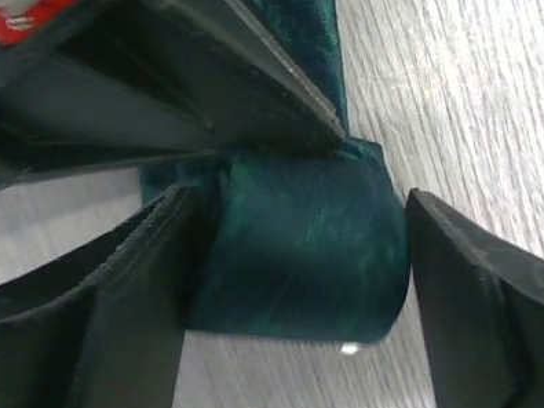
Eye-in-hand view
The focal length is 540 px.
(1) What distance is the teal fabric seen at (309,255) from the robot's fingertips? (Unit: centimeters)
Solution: 3.0
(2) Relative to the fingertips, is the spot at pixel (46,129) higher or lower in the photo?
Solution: higher
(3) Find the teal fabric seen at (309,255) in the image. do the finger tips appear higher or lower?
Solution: higher
